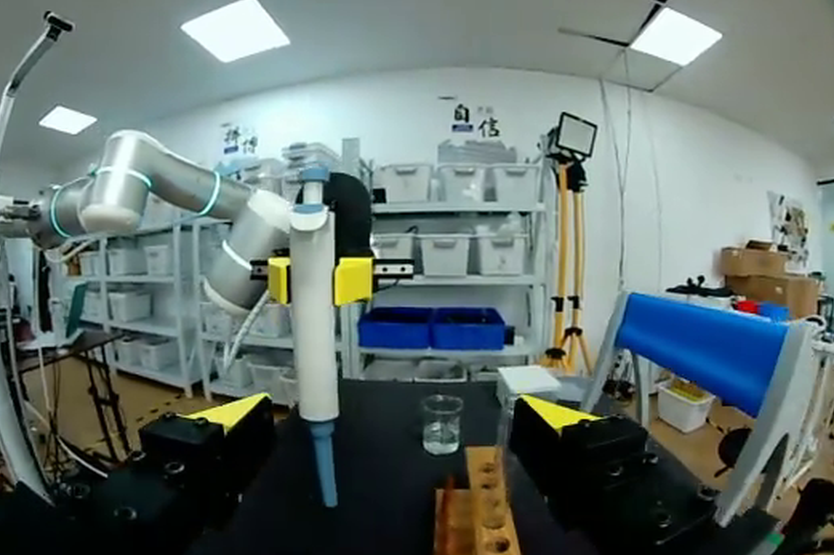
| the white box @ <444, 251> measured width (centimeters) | 24.7 |
